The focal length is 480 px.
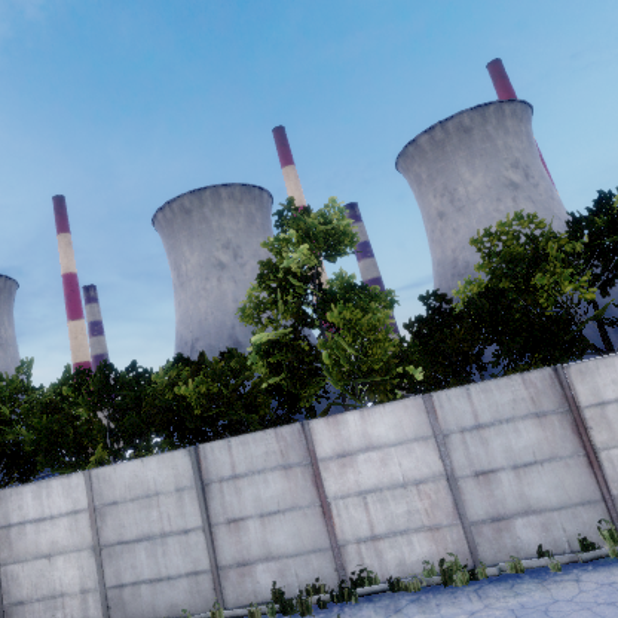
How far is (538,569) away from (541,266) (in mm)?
13118

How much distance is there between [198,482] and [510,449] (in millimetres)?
7204

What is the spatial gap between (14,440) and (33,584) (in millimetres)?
9207

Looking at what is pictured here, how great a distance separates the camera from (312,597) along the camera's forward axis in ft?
35.0

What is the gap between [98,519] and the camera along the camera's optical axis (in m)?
11.6

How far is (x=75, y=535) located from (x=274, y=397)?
6.66 meters

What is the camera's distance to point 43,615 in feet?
37.2

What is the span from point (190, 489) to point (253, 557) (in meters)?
2.13

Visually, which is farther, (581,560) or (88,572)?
(88,572)

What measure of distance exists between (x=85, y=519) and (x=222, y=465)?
379cm

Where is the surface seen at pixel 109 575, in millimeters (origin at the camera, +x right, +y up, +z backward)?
(-4968, -6573, -11382)

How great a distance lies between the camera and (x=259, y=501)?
11524mm

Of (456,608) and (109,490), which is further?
(109,490)

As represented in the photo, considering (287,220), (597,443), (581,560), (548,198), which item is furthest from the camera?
(548,198)

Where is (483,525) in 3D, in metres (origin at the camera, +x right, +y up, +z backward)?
(3.68, -4.68, -11.04)

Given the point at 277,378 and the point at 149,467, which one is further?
the point at 277,378

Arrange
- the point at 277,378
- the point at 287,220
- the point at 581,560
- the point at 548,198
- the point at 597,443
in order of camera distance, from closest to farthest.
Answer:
1. the point at 581,560
2. the point at 597,443
3. the point at 277,378
4. the point at 287,220
5. the point at 548,198

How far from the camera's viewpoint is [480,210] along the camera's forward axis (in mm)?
81927

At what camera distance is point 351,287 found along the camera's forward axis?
14464mm

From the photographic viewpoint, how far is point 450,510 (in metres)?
11.2

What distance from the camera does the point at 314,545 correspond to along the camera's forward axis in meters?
11.2

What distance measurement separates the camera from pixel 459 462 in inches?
443

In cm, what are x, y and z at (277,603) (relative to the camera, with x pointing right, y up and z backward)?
(-80, -665, -1094)
